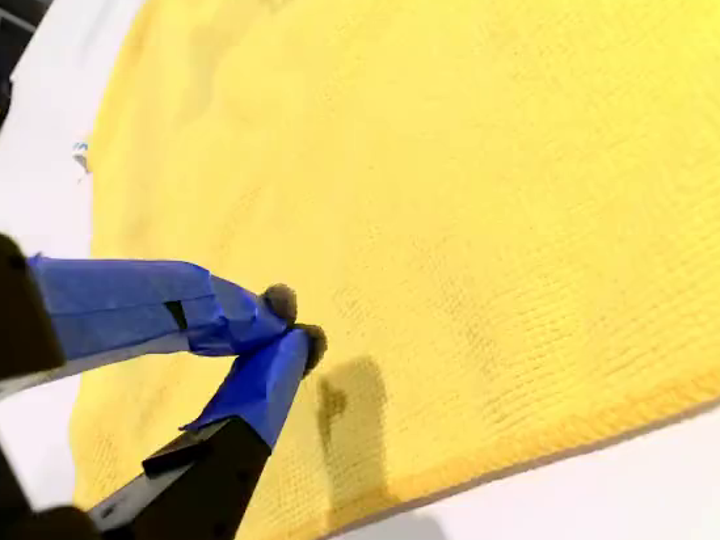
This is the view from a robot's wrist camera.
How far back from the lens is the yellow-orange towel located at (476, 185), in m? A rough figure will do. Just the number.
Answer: 0.15
